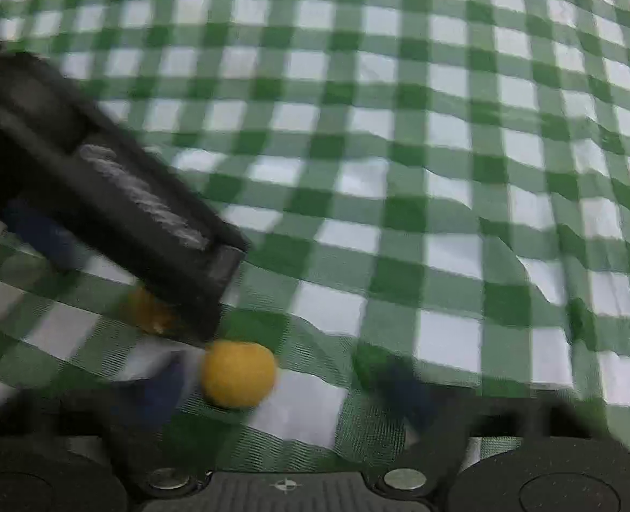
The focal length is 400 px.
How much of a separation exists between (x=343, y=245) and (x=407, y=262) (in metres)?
0.04

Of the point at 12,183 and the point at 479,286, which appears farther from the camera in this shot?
the point at 479,286

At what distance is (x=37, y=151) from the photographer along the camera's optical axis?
0.224 ft

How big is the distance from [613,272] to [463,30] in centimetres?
23.9

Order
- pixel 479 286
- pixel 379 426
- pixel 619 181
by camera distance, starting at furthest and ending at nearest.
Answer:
1. pixel 619 181
2. pixel 479 286
3. pixel 379 426

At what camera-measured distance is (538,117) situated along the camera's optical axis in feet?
0.91

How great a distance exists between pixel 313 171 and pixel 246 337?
0.15 m

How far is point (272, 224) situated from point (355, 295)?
0.07 meters

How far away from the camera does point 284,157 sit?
0.29 m

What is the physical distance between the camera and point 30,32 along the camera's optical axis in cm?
32.5

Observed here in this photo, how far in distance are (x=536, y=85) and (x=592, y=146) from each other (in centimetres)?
7.1

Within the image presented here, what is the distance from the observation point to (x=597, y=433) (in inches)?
2.59

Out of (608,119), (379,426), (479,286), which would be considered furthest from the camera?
(608,119)

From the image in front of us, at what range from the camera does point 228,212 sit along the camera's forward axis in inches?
9.60

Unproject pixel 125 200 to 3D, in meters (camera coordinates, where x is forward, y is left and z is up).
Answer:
(0.082, 0.042, 0.013)

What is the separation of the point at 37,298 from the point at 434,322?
0.21 m

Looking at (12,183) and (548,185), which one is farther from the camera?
(548,185)

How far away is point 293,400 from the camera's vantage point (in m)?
0.15

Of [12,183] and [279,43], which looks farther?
[279,43]

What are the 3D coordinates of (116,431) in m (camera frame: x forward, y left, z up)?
(0.066, 0.038, -0.034)

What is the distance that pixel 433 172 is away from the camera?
264 mm

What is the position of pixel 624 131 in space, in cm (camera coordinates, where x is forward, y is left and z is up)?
(25.6, -26.5, 10.7)

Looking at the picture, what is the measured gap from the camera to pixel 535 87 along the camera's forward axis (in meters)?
0.28
